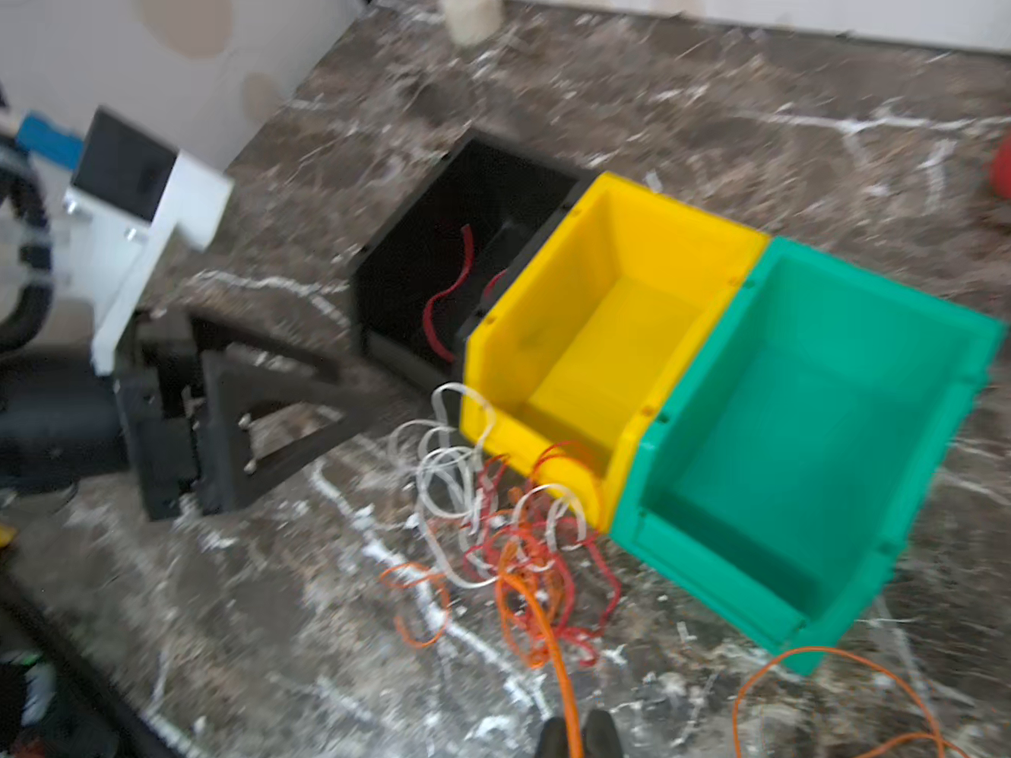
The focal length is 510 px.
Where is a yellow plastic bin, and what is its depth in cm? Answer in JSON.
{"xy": [587, 342], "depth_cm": 37.8}
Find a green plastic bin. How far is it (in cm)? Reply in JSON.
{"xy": [795, 443], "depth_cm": 31.9}
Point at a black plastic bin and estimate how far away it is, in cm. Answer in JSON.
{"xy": [496, 190], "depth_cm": 41.3}
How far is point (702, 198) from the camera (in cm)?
41.3
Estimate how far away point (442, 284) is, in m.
0.414
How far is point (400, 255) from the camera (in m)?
0.371
